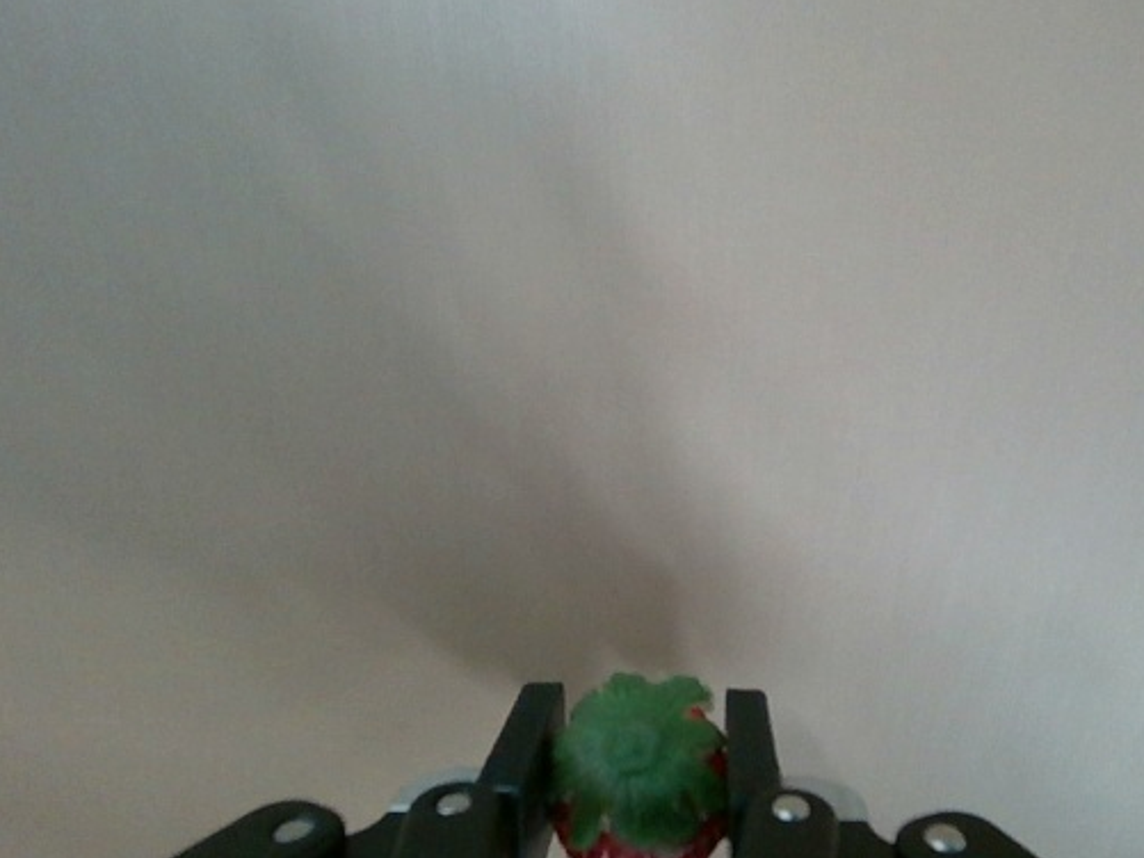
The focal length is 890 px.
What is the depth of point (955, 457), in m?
0.175
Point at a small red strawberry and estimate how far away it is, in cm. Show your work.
Location: (638, 790)
Endpoints: (553, 779), (727, 779)
Span in pixels = 727 - 553 = 174 px
Actual span ≈ 2.6 cm
Distance from the camera = focal length × actual span / span in pixels = 890 × 2.6 / 174 = 13.3 cm
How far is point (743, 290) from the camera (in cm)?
17.0
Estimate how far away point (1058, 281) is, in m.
0.171
